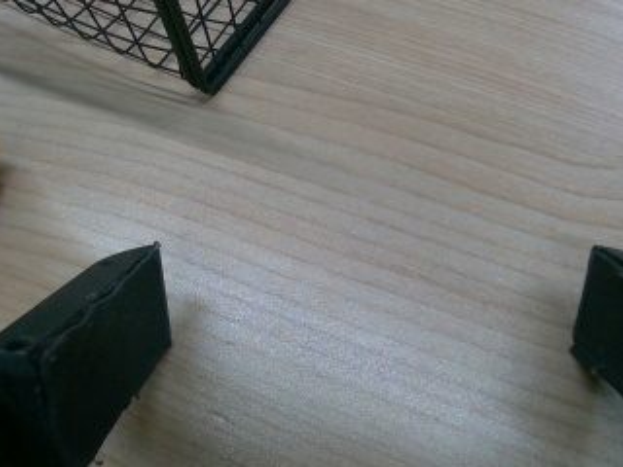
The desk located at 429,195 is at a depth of 11 cm.
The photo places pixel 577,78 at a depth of 13 cm.
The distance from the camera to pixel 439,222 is 11 cm.
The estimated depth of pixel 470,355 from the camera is 9 cm.
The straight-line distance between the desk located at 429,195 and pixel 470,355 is 4 cm.
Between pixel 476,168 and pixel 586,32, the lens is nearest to pixel 476,168.
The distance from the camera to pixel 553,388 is 9 cm.
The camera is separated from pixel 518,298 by 10 cm.
